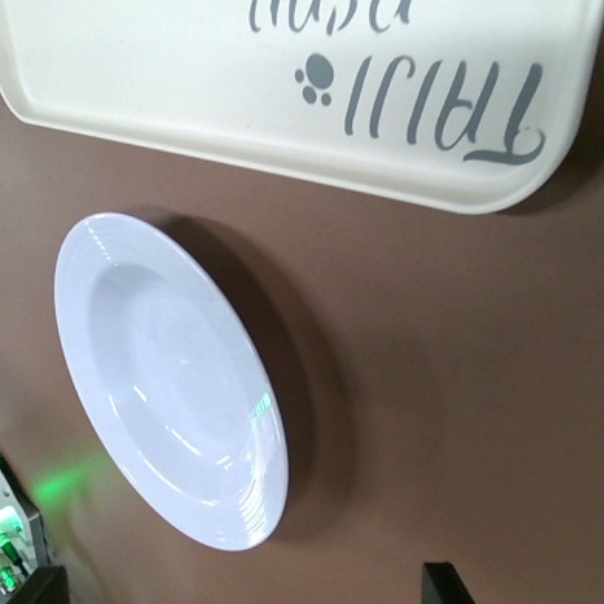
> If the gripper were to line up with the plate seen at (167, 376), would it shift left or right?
Horizontally, the plate seen at (167, 376) is offset from the gripper to the left.
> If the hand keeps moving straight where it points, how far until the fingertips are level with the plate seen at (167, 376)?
Measured along the approach axis, the fingertips are short of the plate seen at (167, 376) by 23.8 cm.
